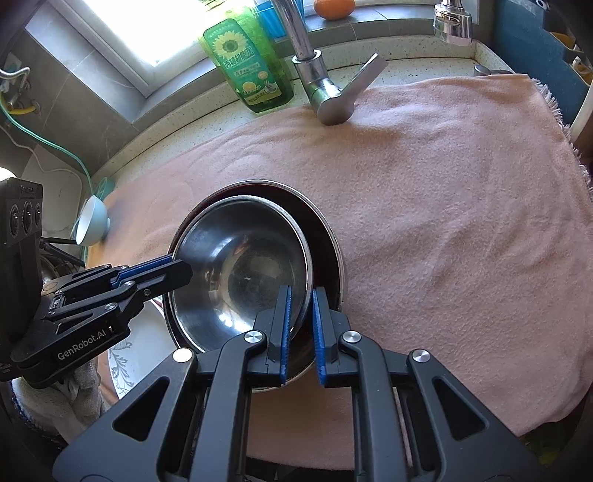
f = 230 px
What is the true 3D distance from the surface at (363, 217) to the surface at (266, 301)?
11.0 centimeters
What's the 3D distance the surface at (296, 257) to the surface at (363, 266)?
6.6 centimeters
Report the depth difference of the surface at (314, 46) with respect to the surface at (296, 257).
14.9 centimeters
